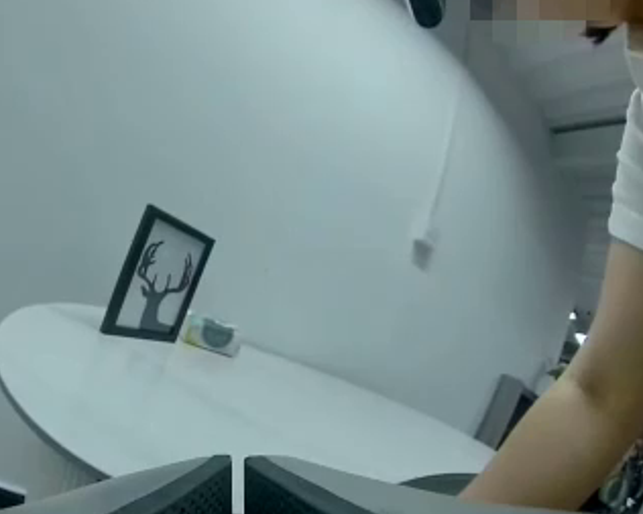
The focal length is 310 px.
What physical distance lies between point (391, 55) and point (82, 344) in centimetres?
131.1

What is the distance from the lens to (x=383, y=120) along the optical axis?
1.074 meters

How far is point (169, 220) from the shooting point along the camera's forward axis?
16.86 inches

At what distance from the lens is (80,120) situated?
1.890 feet

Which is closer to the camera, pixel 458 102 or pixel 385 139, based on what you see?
pixel 385 139

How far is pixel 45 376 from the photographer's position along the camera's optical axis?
0.180 m

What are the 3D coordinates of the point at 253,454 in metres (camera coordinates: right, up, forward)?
(-0.055, -0.183, 0.245)

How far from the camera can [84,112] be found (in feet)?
1.904

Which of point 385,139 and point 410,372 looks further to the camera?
point 410,372

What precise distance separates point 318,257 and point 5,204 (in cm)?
85.3

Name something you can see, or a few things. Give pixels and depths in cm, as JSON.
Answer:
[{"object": "small box", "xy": [212, 336], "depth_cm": 55.2}]

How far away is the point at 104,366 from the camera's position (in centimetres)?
26.3

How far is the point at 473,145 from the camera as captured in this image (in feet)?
4.510

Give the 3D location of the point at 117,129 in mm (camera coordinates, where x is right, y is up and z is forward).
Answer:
(-471, 334, 625)

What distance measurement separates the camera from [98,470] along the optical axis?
124 millimetres

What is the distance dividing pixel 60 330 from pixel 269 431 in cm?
29.5

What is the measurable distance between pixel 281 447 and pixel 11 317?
14.07 inches
